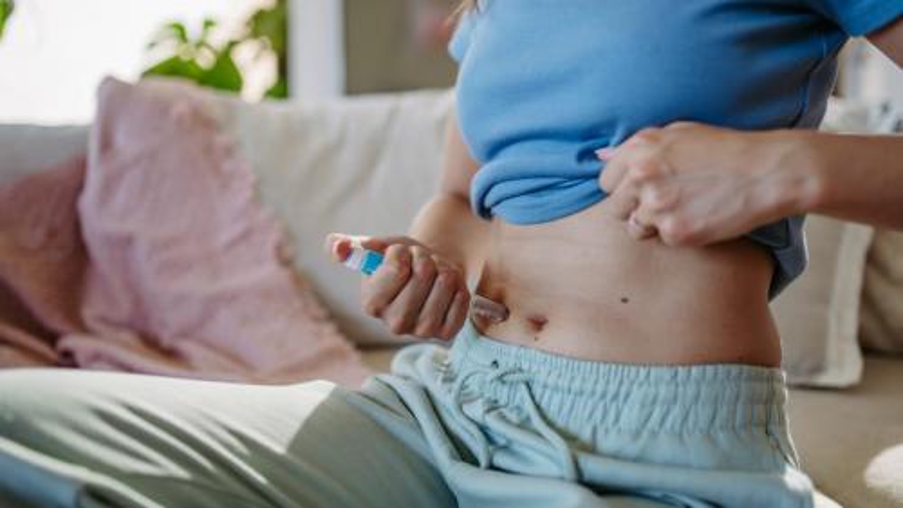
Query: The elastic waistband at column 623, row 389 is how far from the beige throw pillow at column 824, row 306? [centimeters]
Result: Around 97.9 cm
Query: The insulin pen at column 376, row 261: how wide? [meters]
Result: Around 0.019 m
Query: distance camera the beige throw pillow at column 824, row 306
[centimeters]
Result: Around 234.7 cm
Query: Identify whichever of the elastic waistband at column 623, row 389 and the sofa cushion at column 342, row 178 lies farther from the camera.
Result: The sofa cushion
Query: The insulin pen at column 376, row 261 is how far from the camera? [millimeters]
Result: Around 1559 mm
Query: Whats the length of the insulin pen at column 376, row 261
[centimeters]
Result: Around 15.3 cm
